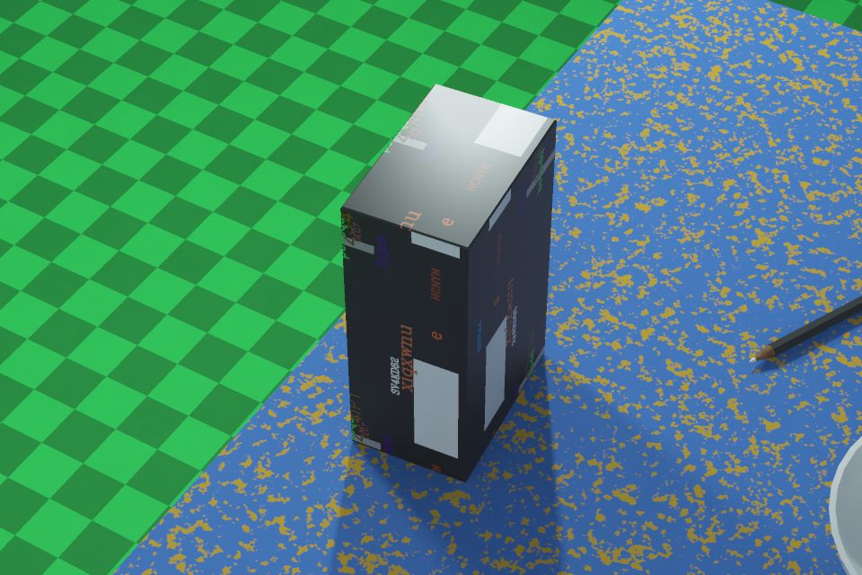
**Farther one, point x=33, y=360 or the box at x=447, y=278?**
Of point x=33, y=360 and the box at x=447, y=278, the one with the larger depth is point x=33, y=360.

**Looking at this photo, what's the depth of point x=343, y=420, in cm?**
From the lens, point x=343, y=420 is about 99.5cm away.

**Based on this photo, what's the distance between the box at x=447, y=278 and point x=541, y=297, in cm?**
The box at x=447, y=278 and point x=541, y=297 sit about 12.6cm from each other.

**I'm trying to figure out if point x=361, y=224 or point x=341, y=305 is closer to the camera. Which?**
From the camera's viewpoint, the closer of point x=361, y=224 and point x=341, y=305 is point x=361, y=224.

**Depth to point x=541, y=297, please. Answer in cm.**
From the lens, point x=541, y=297 is about 98.9cm away.

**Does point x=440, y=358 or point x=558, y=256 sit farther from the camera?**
Comparing how far point x=440, y=358 and point x=558, y=256 are from the camera, the farther is point x=558, y=256.

